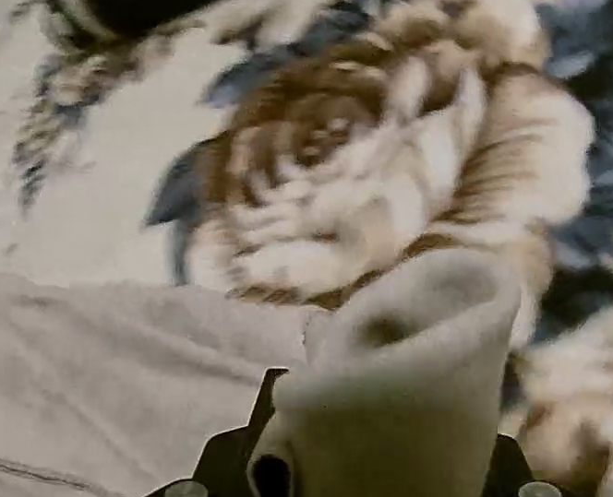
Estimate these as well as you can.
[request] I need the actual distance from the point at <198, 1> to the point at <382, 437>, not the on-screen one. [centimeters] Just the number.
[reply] 35.6
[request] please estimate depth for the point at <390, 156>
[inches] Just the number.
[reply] 9.0
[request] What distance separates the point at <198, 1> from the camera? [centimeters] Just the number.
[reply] 35.9
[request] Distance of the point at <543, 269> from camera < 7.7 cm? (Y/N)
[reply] N
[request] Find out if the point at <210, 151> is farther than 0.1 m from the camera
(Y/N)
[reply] Y
